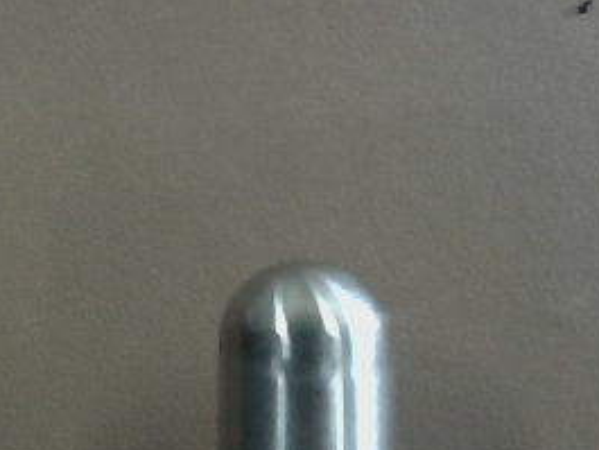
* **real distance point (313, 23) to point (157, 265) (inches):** 1.9
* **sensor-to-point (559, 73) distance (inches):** 7.1
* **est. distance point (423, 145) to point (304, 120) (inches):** 0.8
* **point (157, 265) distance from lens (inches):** 7.0
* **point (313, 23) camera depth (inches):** 7.0
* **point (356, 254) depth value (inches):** 7.1
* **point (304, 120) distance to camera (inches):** 7.0
